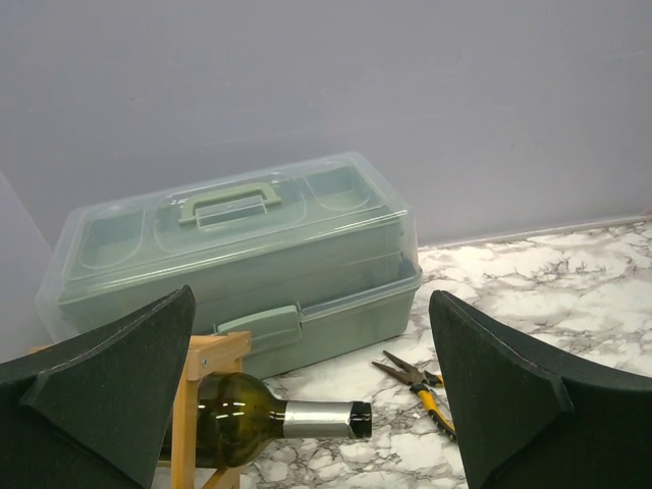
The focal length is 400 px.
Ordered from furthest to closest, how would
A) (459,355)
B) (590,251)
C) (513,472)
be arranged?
1. (590,251)
2. (459,355)
3. (513,472)

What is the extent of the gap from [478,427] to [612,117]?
2.398 ft

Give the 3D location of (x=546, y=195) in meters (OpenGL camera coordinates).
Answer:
(0.390, 0.098, -0.712)

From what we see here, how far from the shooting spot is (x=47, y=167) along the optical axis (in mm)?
563

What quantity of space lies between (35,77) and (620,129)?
34.28 inches

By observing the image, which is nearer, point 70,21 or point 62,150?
point 70,21

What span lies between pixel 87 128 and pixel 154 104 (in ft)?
0.328

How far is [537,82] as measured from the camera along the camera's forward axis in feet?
1.934

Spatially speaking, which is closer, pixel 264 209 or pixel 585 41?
pixel 264 209

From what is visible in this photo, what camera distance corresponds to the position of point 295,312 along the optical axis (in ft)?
1.461

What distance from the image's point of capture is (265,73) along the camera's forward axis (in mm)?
534

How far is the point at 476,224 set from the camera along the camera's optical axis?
0.731 m

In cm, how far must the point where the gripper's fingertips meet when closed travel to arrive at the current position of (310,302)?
32.6

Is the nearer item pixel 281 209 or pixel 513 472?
pixel 513 472

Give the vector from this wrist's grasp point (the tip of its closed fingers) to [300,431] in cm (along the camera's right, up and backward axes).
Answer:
(-1.6, -12.3, -16.2)

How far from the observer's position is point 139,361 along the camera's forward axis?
0.106 m

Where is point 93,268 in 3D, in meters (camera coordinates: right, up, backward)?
(-0.245, -0.020, -0.410)

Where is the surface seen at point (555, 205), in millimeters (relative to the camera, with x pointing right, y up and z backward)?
(417, 81, -729)

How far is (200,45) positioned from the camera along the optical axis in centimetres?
50.3

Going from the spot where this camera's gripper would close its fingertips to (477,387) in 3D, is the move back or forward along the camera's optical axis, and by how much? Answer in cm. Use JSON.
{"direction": "back", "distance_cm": 4.6}

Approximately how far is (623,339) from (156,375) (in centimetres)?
62.7

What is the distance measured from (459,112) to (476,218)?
0.669 ft

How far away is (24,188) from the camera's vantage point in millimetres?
575

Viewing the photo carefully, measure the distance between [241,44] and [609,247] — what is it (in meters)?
0.685

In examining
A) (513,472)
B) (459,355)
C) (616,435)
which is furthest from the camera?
(459,355)

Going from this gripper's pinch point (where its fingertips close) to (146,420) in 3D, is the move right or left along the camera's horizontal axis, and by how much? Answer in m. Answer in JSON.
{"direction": "left", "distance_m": 0.044}

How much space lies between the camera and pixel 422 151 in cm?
63.2
